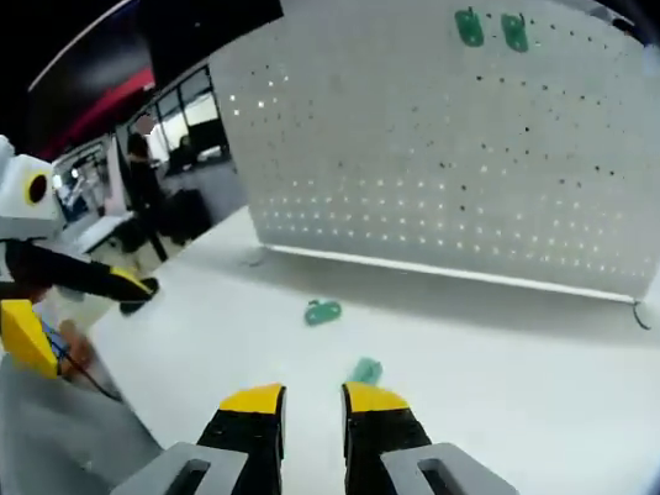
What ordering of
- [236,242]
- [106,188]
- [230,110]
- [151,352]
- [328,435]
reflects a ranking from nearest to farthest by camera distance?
[328,435] → [151,352] → [230,110] → [236,242] → [106,188]

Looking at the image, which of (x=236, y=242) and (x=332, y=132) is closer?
(x=332, y=132)

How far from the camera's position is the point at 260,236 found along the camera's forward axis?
18.72 inches

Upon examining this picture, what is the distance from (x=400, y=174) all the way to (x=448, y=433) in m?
0.28

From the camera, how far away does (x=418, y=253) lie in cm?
34.6

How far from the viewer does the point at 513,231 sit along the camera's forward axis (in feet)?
0.86

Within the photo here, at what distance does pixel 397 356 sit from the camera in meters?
0.25

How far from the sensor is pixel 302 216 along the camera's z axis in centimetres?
40.5

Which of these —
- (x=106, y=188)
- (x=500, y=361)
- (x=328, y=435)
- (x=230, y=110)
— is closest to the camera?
(x=328, y=435)

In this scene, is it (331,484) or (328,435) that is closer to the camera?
(331,484)

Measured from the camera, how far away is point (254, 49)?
0.28 metres

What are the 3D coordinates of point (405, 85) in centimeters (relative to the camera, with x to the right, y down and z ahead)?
(8.5, -17.8, 23.9)

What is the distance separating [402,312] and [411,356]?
64 mm

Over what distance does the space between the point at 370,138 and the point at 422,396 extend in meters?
0.28

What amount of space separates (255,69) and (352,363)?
0.39m

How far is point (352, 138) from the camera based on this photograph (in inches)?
11.90

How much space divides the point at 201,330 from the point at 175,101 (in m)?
5.37

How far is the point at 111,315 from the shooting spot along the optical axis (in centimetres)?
37.3

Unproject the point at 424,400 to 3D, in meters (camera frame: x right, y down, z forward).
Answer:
(0.088, 0.136, 0.196)

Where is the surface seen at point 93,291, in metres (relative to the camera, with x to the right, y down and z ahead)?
(-0.205, 0.035, 0.155)

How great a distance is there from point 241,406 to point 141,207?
0.89 m

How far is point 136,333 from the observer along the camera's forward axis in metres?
0.32
